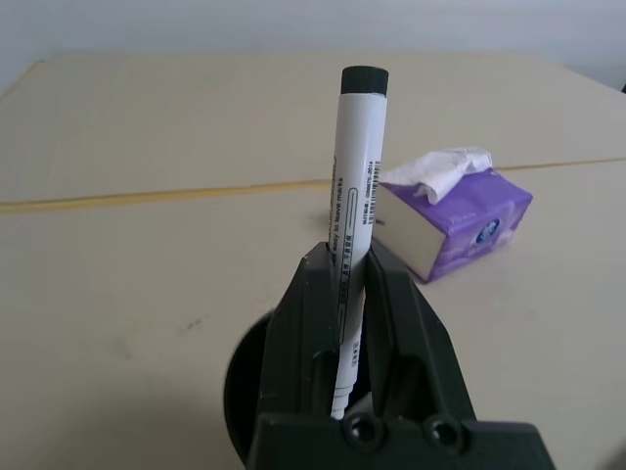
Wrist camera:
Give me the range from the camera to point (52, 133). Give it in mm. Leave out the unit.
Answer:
499
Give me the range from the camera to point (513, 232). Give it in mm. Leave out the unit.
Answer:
371
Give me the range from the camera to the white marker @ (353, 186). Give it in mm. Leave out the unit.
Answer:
114
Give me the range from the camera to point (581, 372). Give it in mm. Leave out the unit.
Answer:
276
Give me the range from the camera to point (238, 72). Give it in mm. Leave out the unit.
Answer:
726
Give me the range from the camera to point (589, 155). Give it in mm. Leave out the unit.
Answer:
553
